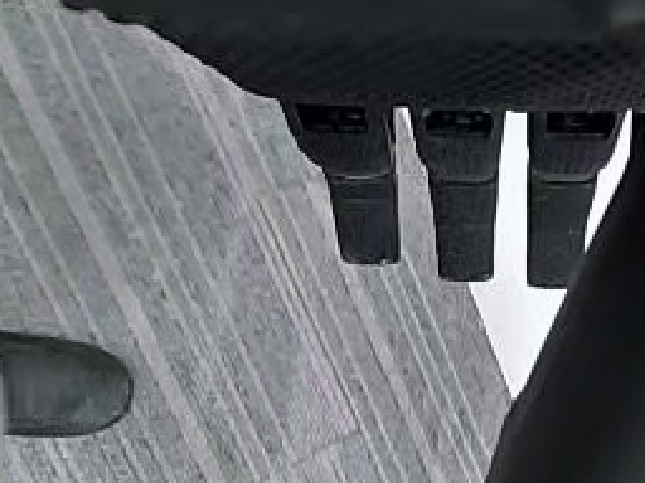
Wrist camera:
**What's the distance to the surface at (200, 129) from the camera position? Round it.**
approx. 65cm

**Estimate depth: the surface at (142, 11). Round it.**
approx. 7cm

**The surface at (44, 272) from the surface at (253, 174), distance? Round it.**
approx. 17cm

**What is the distance between the camera and the surface at (253, 174)? Round it.**
approx. 65cm

